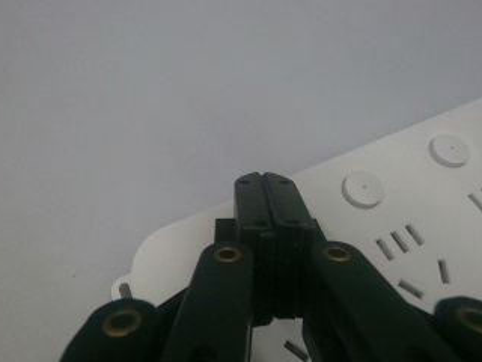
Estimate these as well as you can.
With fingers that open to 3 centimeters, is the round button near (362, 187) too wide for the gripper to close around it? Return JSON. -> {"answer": false}
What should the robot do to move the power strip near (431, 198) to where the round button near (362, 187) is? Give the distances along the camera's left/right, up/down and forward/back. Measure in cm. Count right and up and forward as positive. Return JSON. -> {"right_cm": -2.4, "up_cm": 0.4, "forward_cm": 0.1}
